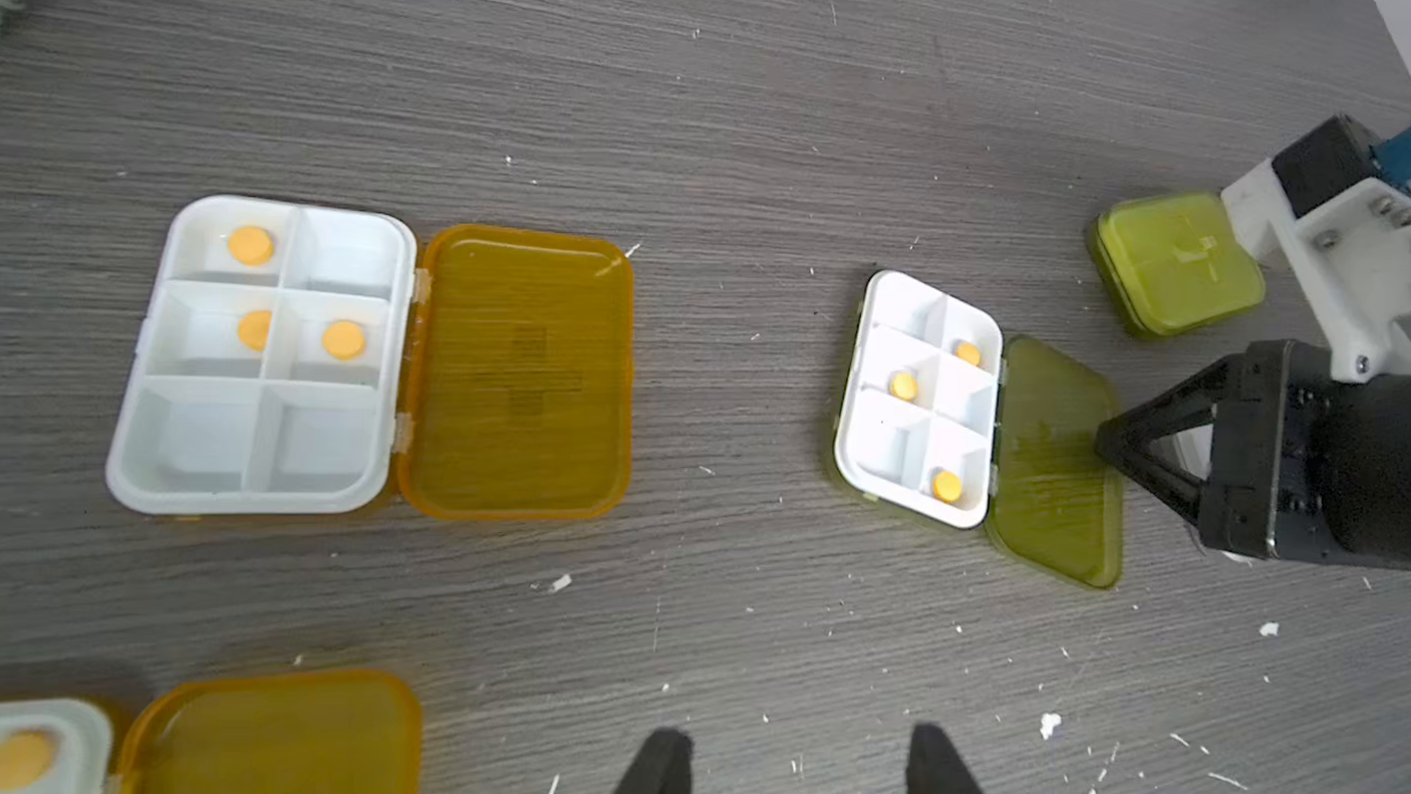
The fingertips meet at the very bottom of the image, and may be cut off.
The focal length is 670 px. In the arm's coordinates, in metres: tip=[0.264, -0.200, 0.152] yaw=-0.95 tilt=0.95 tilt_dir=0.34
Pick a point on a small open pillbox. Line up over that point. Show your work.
Small open pillbox: pixel (923, 398)
Spot straight below the gripper: (629, 741)
Error right in the picture: about 0.107 m
Error up in the picture: about 0.119 m
Picture right, in the arm's axes = (cos(yaw), sin(yaw)) = (cos(-0.95), sin(-0.95)) = (0.582, -0.813)
Picture up, in the arm's axes = (-sin(yaw), cos(yaw)) = (0.813, 0.582)
Move = error right * picture right + error up * picture up = 0.107 * (0.582, -0.813) + 0.119 * (0.813, 0.582) = (0.159, -0.018) m
Target = tip + move = (0.264, -0.200) + (0.159, -0.018) = (0.423, -0.218) m
Distance to move = sqrt(0.159^2 + (-0.018)^2) = 0.160 m
Lined up before the move (within 0.02 m)? 0.160 >= 0.02, so no
